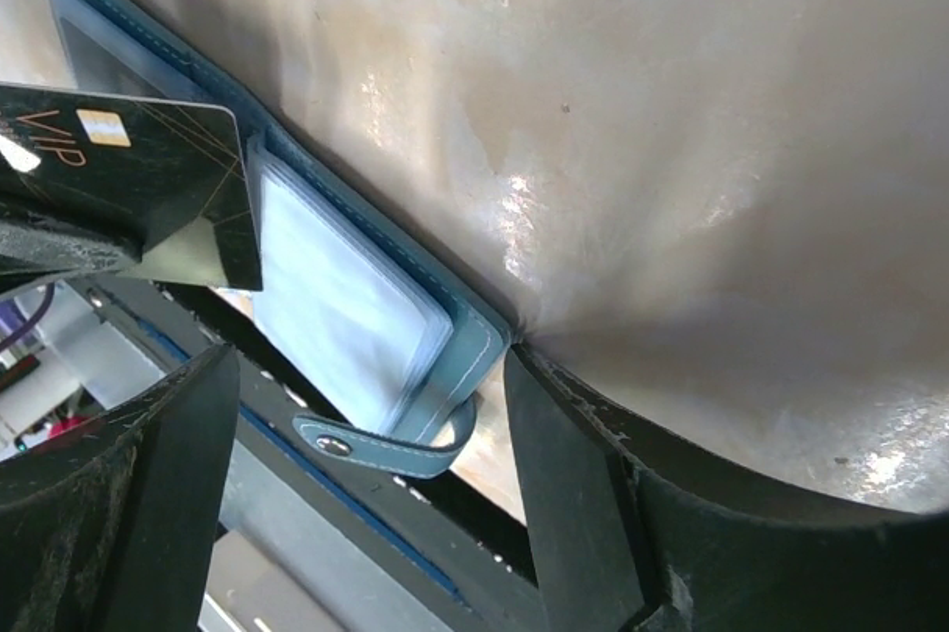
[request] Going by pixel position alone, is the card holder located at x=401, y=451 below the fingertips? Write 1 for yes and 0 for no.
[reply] 1
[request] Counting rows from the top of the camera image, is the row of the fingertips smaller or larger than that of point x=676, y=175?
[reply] Larger
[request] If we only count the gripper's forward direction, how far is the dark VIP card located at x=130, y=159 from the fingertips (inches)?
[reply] Around 1.3 in
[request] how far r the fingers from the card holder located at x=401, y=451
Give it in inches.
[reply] Around 1.4 in
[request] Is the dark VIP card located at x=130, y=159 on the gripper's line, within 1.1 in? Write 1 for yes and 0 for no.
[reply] 0
